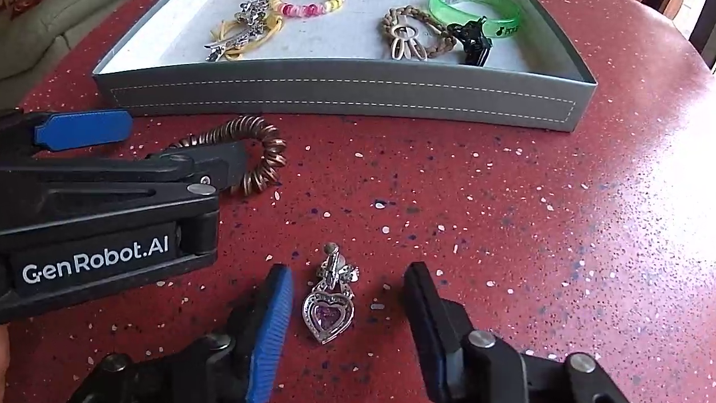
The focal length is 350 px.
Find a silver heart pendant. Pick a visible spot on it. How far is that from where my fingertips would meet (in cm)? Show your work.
Where the fingertips would meet: pixel (349, 282), depth ≈ 12.9 cm
Silver heart pendant: pixel (328, 315), depth ≈ 11.9 cm
Ahead = object depth - fingertip depth = 11.9 - 12.9 = -1.0 cm
Right of the fingertips ≈ -0.7 cm
Down from the fingertips ≈ 0.9 cm
Distance = √(ahead² + right² + down²) = √((-1.0)² + (-0.7)² + 0.9²) = 1.5 cm
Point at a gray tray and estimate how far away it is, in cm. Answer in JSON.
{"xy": [332, 62], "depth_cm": 15.3}
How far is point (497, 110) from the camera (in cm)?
16.6
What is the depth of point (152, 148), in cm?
17.4
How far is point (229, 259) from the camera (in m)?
0.136
